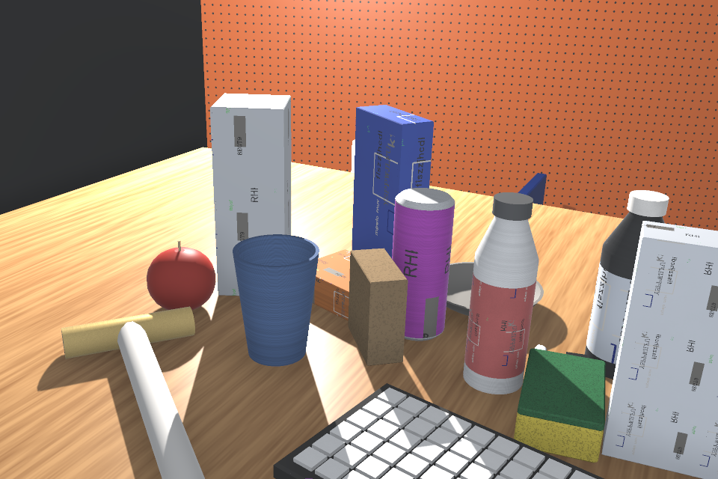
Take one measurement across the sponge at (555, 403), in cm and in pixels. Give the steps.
Real size ≈ 5.9 cm
Endpoints: (520, 397), (604, 412)
Apparent size = √((604 - 520)² + (412 - 397)²) = 85 px
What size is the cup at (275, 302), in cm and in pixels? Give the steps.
Real size ≈ 11.5 cm
Endpoints: (275, 234), (275, 366)
Apparent size = 366 - 234 = 132 px
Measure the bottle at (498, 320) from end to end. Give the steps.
Real size ≈ 16.6 cm
Endpoints: (489, 393), (515, 192)
Apparent size = √((515 - 489)² + (393 - 192)²) = 203 px
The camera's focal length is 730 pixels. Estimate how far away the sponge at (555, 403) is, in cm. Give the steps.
Depth = focal length · real size / apparent size = 730 · 5.9 / 85 = 50.7 cm
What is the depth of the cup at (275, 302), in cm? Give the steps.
Depth = focal length · real size / apparent size = 730 · 11.5 / 132 = 63.6 cm
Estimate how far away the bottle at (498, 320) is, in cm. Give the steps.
Depth = focal length · real size / apparent size = 730 · 16.6 / 203 = 59.7 cm
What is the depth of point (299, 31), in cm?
275.9
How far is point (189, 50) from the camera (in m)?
1.22
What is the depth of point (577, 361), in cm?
58.1
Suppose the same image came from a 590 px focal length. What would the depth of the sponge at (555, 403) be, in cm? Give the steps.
Depth = focal length · real size / apparent size = 590 · 5.9 / 85 = 41.0 cm
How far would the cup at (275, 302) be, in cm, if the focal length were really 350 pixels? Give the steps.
Depth = focal length · real size / apparent size = 350 · 11.5 / 132 = 30.5 cm
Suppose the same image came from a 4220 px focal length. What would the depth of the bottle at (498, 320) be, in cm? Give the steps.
Depth = focal length · real size / apparent size = 4220 · 16.6 / 203 = 345.1 cm
